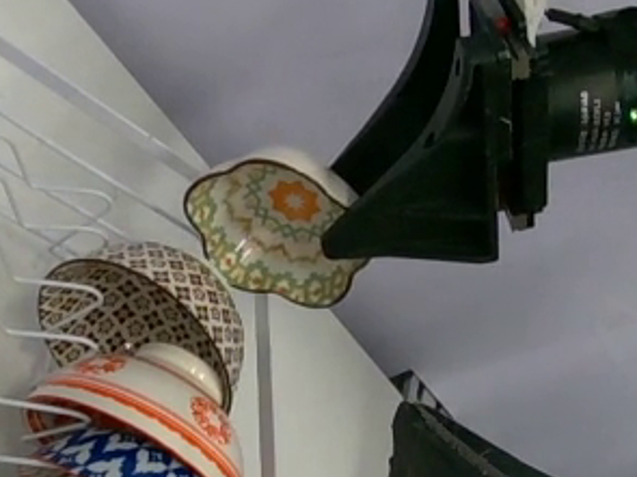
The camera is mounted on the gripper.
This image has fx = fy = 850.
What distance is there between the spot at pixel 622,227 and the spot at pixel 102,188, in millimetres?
roughly 414 millimetres
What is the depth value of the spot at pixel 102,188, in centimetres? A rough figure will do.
The spot at pixel 102,188 sits about 59 centimetres away.
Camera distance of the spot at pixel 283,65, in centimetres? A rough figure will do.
It's about 69 centimetres away.
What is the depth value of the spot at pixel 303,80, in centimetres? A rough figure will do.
Roughly 70 centimetres from the viewpoint.
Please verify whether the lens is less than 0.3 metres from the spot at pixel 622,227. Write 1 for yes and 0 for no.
0
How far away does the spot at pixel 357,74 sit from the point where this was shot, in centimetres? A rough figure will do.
The camera is 69 centimetres from the spot at pixel 357,74.
